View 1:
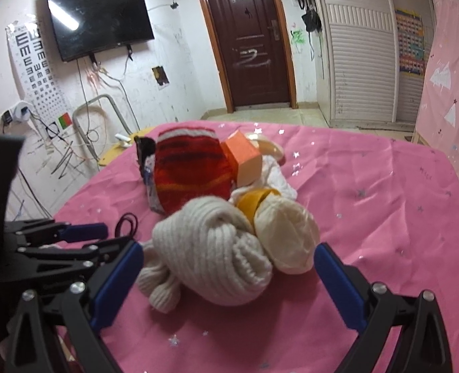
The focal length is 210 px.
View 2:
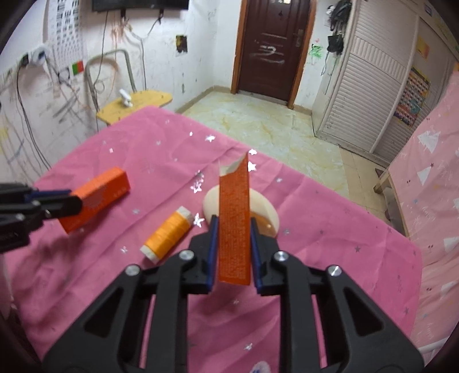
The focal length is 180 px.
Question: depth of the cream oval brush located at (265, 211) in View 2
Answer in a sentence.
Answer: From where the picture was taken, the cream oval brush located at (265, 211) in View 2 is about 15.5 cm away.

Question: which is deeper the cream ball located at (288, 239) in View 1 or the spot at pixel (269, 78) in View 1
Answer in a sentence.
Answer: From the camera's viewpoint, the farther of the cream ball located at (288, 239) in View 1 and the spot at pixel (269, 78) in View 1 is the spot at pixel (269, 78) in View 1.

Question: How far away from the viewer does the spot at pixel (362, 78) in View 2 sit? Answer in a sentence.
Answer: Looking through the camera, the spot at pixel (362, 78) in View 2 is about 112.9 cm away.

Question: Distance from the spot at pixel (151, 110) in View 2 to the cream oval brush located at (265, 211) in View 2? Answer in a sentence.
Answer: Going straight from the cream oval brush located at (265, 211) in View 2 to the spot at pixel (151, 110) in View 2 covers 28.9 cm.

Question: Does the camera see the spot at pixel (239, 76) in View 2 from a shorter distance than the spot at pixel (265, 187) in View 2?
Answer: No.

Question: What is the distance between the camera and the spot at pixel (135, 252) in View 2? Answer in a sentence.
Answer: The estimated depth of the spot at pixel (135, 252) in View 2 from the camera is 13.1 cm.

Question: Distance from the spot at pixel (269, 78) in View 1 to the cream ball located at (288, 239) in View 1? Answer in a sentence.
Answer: The distance from the cream ball located at (288, 239) in View 1 to the spot at pixel (269, 78) in View 1 is 257.7 cm.

